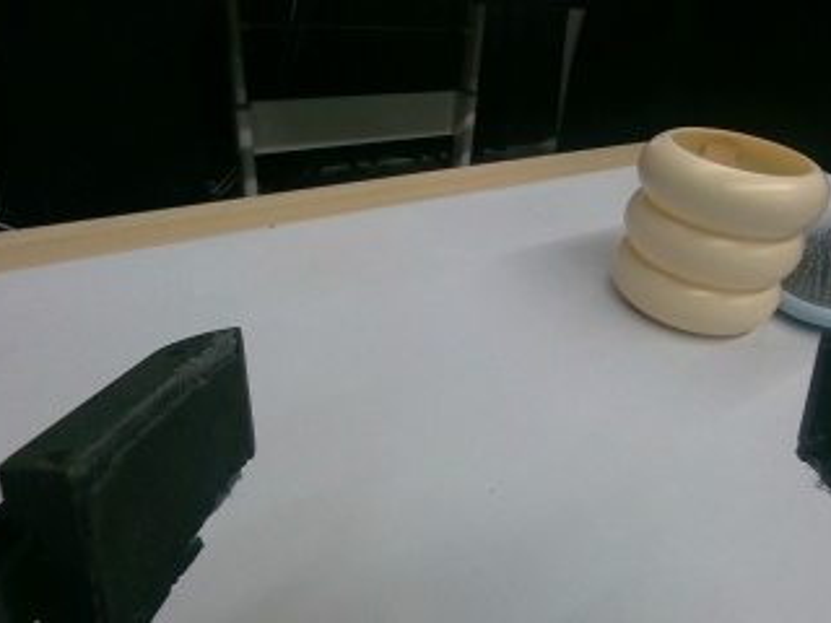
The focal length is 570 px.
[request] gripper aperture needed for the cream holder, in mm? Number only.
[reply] 97
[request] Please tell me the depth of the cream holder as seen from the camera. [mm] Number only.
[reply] 284
